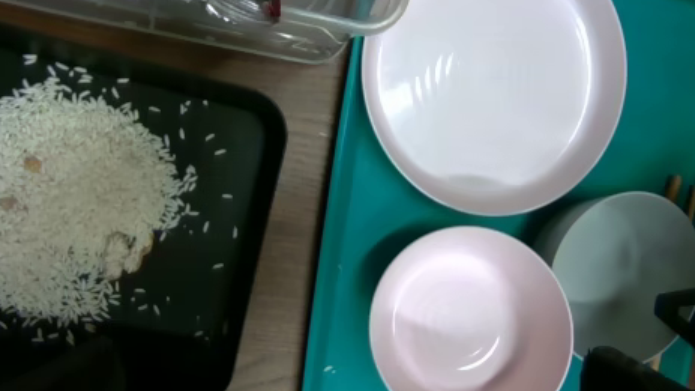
Looking at the spot at pixel 671,184 and the spot at pixel 119,30, what sits nearer the lens is the spot at pixel 119,30.
Of the spot at pixel 78,74 and the spot at pixel 279,343, the shallower in depth is the spot at pixel 78,74.
From the look of it, the spot at pixel 352,157 is 12.5 inches from the camera.
The spot at pixel 563,38 sits 12.9 inches from the camera.
From where the picture was taken, the spot at pixel 397,118 is about 12.3 inches away.
A string stretched from the spot at pixel 397,118 to the spot at pixel 352,157 would measure 1.5 inches.
